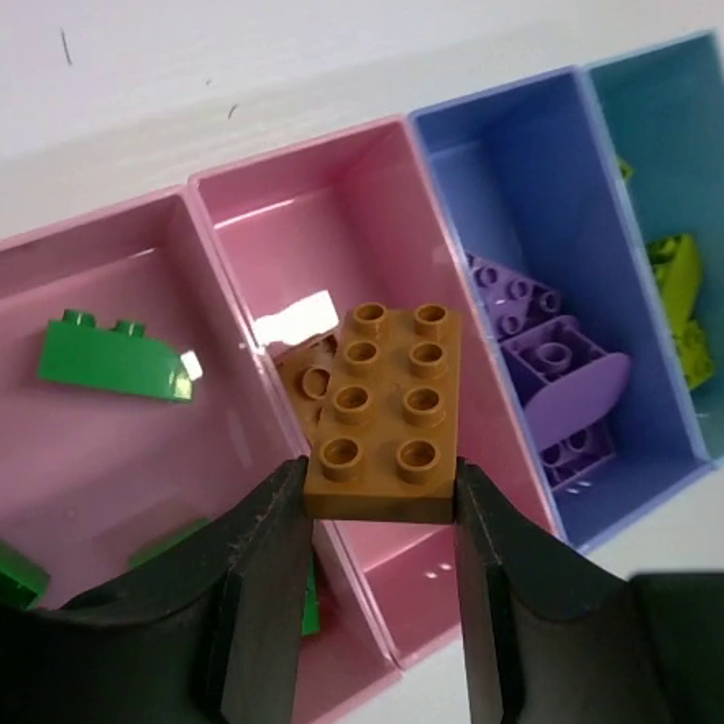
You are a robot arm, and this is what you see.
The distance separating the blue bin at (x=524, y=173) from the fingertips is 7 inches.
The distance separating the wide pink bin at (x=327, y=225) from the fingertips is 6 inches.
